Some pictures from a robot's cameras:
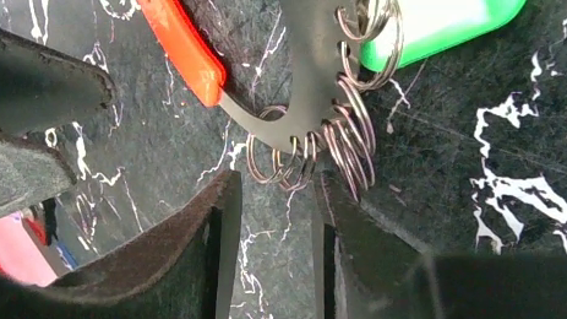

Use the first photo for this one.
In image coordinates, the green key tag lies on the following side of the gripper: right.
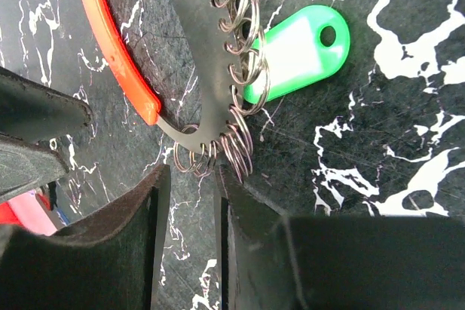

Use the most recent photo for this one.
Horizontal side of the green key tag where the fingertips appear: left
